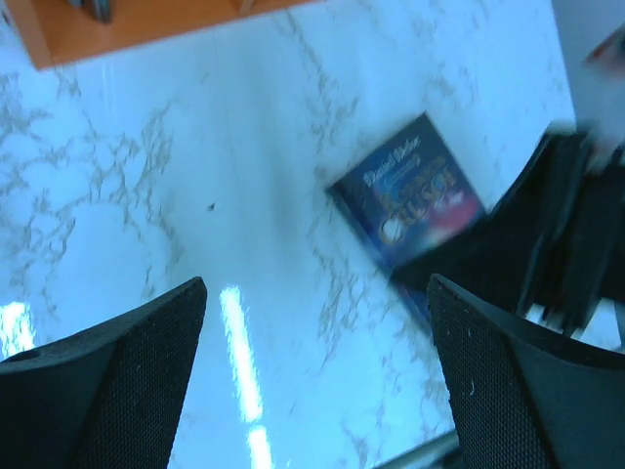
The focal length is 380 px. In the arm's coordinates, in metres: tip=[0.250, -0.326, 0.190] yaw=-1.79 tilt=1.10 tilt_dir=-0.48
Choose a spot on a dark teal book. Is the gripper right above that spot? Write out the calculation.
Dark teal book: pixel (406, 199)
Spot straight below the gripper: (216, 291)
Error right in the picture ≈ 0.176 m
Error up in the picture ≈ 0.089 m
Picture right, in the arm's axes = (cos(yaw), sin(yaw)) = (cos(-1.79), sin(-1.79)) = (-0.217, -0.976)
Picture up, in the arm's axes = (-sin(yaw), cos(yaw)) = (0.976, -0.217)
Move = error right × picture right + error up × picture up = 0.176 × (-0.217, -0.976) + 0.089 × (0.976, -0.217) = (0.049, -0.191) m
New position = tip + move = (0.250, -0.326) + (0.049, -0.191) = (0.299, -0.517) m
Distance to move = √(0.049² + (-0.191)²) = 0.197 m
Lined up (within 0.02 m)? 0.197 ≥ 0.02, so no
